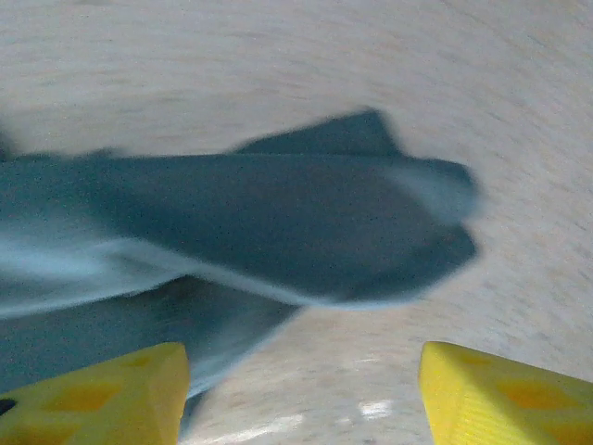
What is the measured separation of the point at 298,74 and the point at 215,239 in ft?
0.354

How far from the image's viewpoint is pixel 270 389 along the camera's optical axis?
0.654ft

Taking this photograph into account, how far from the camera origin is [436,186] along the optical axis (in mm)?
196

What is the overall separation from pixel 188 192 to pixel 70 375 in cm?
8.8

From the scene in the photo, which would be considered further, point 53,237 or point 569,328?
point 569,328

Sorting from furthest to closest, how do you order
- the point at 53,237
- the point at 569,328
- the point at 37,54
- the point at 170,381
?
the point at 569,328
the point at 37,54
the point at 53,237
the point at 170,381

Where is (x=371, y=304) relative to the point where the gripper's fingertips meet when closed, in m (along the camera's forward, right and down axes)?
(0.085, 0.034, 0.004)

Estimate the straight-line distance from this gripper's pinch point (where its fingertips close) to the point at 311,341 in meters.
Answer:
0.112

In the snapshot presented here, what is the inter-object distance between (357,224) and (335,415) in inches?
4.30

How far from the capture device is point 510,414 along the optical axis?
0.190 ft

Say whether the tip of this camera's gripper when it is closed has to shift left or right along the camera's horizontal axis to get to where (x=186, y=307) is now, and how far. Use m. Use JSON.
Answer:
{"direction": "left", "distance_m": 0.051}

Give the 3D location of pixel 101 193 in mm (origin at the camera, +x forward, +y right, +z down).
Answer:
(137, -75, -13)

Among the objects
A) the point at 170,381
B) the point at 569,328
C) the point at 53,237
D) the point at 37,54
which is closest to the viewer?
the point at 170,381

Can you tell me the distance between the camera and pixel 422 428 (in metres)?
0.205

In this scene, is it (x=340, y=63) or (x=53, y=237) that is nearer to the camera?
(x=53, y=237)

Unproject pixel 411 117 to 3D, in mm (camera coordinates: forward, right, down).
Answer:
(204, 64, -61)

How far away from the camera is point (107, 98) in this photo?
0.632 ft

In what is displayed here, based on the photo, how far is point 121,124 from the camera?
0.634ft

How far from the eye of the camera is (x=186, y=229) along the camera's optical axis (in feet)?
0.478

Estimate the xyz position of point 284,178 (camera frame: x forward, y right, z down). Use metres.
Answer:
(0.168, -0.006, -0.022)

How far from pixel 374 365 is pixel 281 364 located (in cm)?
5.3

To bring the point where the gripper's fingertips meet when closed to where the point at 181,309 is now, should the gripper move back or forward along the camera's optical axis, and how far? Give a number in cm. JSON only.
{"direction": "forward", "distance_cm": 6.8}

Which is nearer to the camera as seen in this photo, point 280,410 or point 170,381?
point 170,381

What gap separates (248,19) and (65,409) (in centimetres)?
19.7

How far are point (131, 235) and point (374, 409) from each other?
0.527 ft

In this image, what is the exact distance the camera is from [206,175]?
0.505 ft

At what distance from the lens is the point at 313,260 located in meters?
0.168
